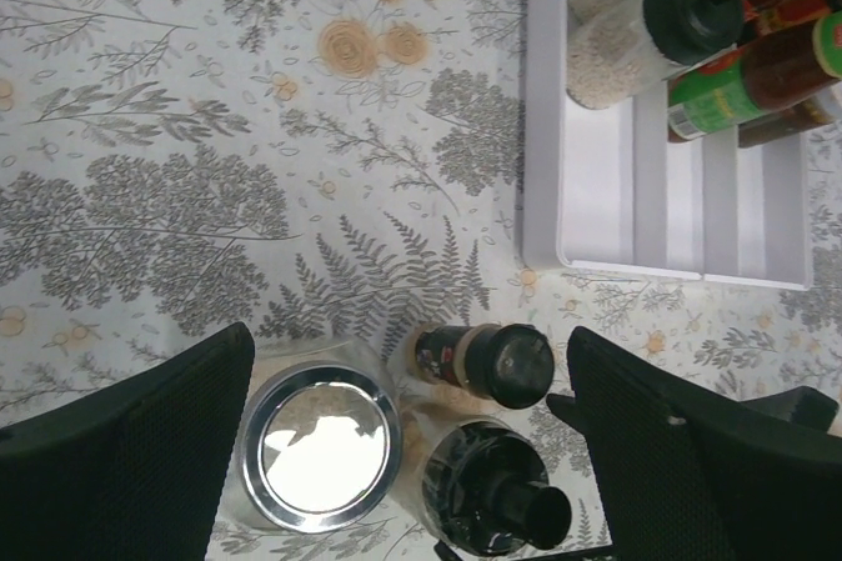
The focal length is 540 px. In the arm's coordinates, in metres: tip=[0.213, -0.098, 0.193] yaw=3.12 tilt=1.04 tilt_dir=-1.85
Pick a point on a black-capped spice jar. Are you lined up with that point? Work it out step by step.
Black-capped spice jar: at (492, 360)
Going straight down, the gripper lands at: (287, 329)
Error right in the picture: about 0.077 m
Error up in the picture: about -0.013 m
Picture right, in the arm's axes = (cos(yaw), sin(yaw)) = (cos(3.12), sin(3.12)) = (-1.000, 0.022)
Picture up, in the arm's axes = (-sin(yaw), cos(yaw)) = (-0.022, -1.000)
Move = error right * picture right + error up * picture up = 0.077 * (-1.000, 0.022) + (-0.013) * (-0.022, -1.000) = (-0.077, 0.015) m
New position = tip + move = (0.213, -0.098) + (-0.077, 0.015) = (0.136, -0.083) m
Length of the move = sqrt((-0.077)^2 + 0.015^2) = 0.078 m
Lined up (within 0.02 m)? 0.078 >= 0.02, so no
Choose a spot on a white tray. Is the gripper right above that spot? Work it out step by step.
White tray: at (643, 205)
Going straight down, the gripper lands at: (287, 329)
Error right in the picture: about 0.271 m
Error up in the picture: about 0.098 m
Picture right, in the arm's axes = (cos(yaw), sin(yaw)) = (cos(3.12), sin(3.12)) = (-1.000, 0.022)
Picture up, in the arm's axes = (-sin(yaw), cos(yaw)) = (-0.022, -1.000)
Move = error right * picture right + error up * picture up = 0.271 * (-1.000, 0.022) + 0.098 * (-0.022, -1.000) = (-0.273, -0.092) m
New position = tip + move = (0.213, -0.098) + (-0.273, -0.092) = (-0.060, -0.190) m
Length of the move = sqrt((-0.273)^2 + (-0.092)^2) = 0.288 m
Lined up (within 0.02 m)? 0.288 >= 0.02, so no
